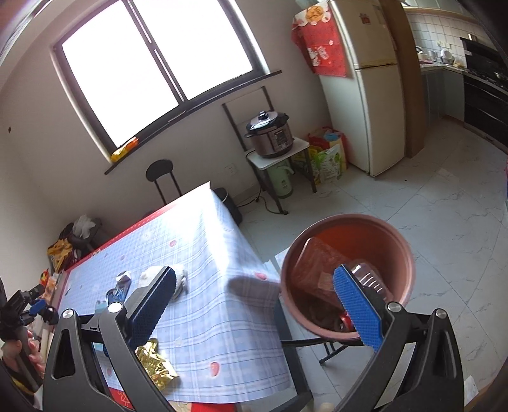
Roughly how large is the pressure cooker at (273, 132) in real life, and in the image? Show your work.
Real span ≈ 27.6 cm
Edges: (248, 138), (290, 129)
Span in the image = √((290 − 248)² + (138 − 129)²) = 43 px
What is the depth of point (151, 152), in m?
1.28
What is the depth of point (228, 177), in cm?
162.9
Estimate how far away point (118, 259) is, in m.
0.60
